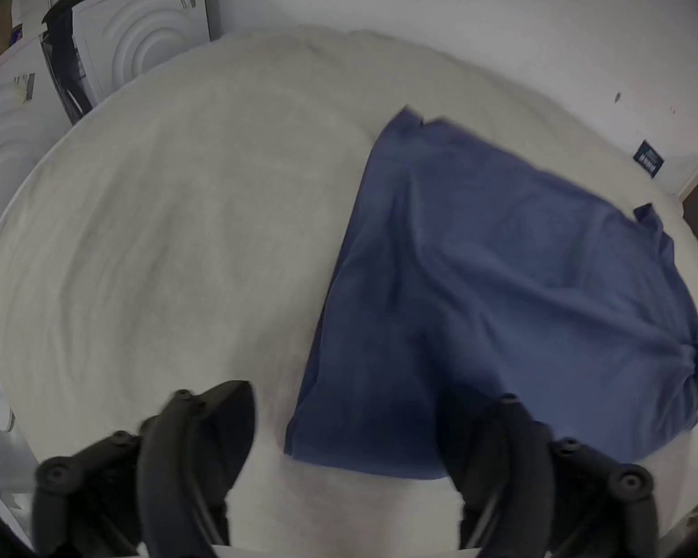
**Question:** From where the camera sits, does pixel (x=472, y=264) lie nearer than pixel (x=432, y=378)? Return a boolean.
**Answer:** false

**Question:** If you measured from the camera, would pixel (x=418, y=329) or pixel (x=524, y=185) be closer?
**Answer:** pixel (x=418, y=329)

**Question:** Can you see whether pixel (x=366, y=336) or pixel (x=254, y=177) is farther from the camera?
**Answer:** pixel (x=254, y=177)

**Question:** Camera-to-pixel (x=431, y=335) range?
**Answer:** approx. 134mm

